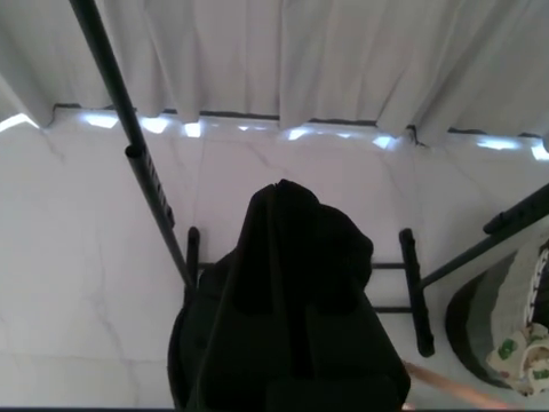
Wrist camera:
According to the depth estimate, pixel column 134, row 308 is 3.6 feet from the camera.
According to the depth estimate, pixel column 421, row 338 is 3.7 feet from the camera.
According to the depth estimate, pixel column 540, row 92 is 4.4 feet from the camera.
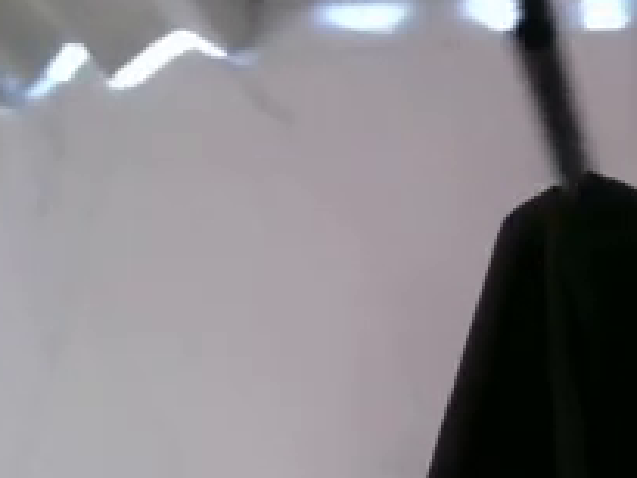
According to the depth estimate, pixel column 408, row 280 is 4.4 feet from the camera.
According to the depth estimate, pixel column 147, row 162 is 5.1 feet from the camera.
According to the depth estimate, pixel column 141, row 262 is 4.9 feet from the camera.
